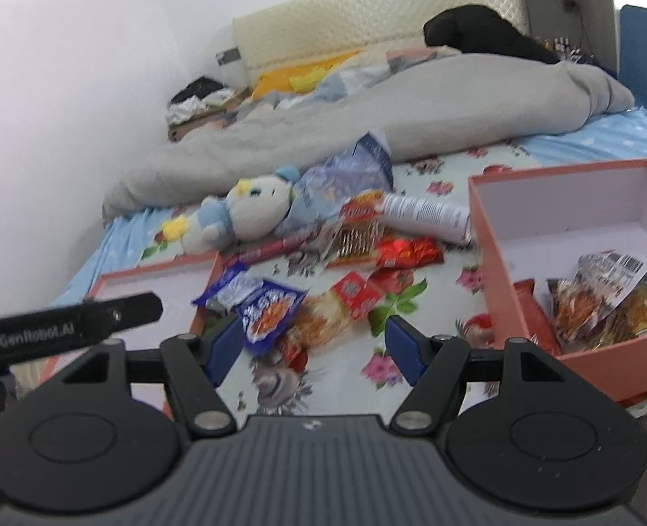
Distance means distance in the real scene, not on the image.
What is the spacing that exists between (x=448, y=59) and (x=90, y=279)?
3.925 feet

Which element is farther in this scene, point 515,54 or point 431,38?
point 431,38

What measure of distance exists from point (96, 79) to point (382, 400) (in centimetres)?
182.7

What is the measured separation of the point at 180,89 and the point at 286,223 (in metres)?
1.987

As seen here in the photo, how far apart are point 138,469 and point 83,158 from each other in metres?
1.653

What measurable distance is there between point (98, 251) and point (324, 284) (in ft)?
2.324

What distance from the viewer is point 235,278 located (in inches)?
21.04

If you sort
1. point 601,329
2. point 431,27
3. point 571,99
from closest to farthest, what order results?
1. point 601,329
2. point 571,99
3. point 431,27

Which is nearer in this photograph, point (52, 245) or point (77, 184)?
point (52, 245)

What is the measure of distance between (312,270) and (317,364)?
0.187 metres

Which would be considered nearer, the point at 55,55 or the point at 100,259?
the point at 100,259

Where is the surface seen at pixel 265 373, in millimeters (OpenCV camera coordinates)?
(-72, 141, 417)

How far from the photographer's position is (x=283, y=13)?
5.465 ft

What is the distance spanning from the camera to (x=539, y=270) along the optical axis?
420 mm

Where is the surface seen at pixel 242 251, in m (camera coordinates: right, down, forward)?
(-0.157, -0.021, 0.652)

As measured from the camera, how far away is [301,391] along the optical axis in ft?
1.268

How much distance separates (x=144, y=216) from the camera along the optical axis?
0.885 m

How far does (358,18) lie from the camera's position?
163.0cm

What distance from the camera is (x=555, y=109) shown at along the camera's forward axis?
2.161 ft

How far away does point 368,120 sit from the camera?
0.793 m

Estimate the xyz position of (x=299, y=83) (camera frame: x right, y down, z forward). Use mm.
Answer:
(-124, -934, 1614)

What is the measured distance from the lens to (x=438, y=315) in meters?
0.419

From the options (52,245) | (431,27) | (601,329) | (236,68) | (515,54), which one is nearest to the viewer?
(601,329)
